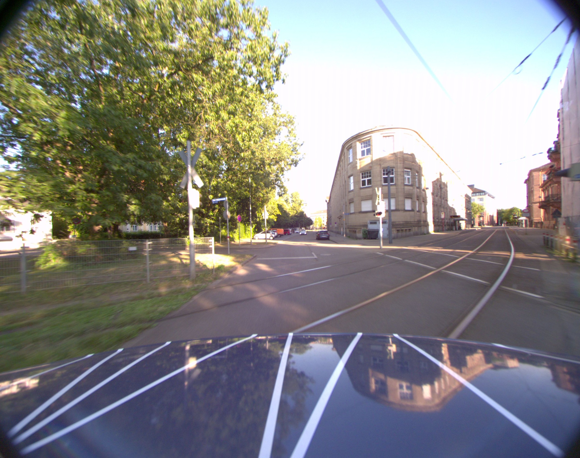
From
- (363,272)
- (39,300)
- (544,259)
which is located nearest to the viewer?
(39,300)

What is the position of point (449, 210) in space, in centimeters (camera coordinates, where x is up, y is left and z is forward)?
(505, -3905, 5023)

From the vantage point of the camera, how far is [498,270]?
7310mm

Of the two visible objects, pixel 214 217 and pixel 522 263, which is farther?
pixel 214 217

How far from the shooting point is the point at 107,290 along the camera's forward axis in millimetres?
5776

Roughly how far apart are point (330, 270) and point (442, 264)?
4963 millimetres

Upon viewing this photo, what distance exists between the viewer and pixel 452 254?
11.6 meters

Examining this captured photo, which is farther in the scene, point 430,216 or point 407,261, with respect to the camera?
point 430,216

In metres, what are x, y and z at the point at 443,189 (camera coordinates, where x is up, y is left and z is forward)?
(9.41, -34.15, 45.63)

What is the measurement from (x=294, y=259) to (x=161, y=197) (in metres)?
7.49

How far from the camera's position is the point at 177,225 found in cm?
2057

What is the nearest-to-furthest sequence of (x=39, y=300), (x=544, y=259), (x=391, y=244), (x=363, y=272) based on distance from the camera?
(x=39, y=300) < (x=363, y=272) < (x=544, y=259) < (x=391, y=244)

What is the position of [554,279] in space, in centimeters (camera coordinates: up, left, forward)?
(-142, -769, 594)

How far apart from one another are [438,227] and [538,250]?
102ft

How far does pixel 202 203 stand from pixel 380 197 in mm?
23686

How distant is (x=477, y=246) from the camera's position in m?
15.8

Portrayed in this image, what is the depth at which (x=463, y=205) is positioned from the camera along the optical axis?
6873 centimetres

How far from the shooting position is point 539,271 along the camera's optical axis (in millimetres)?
7104

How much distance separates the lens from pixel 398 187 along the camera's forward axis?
2866 cm

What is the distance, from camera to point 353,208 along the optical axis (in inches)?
1289

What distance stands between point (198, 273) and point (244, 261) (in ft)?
9.17

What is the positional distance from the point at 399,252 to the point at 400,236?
1384cm

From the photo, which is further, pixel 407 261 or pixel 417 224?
pixel 417 224
